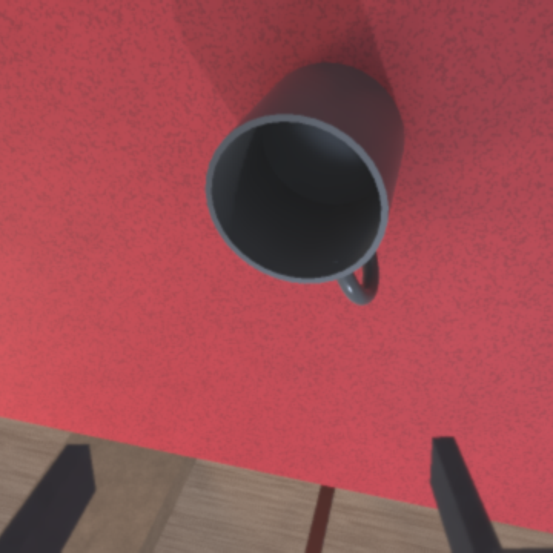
tool-frame planar gripper move to the mug = 0.9 cm to the right, 2.2 cm up
the spot at x=461, y=389 from gripper fingertips = 32.7 cm
tool tip to the spot at x=134, y=96 = 28.4 cm
the mug forward offset from the fingertips along the approach axis = 24.4 cm
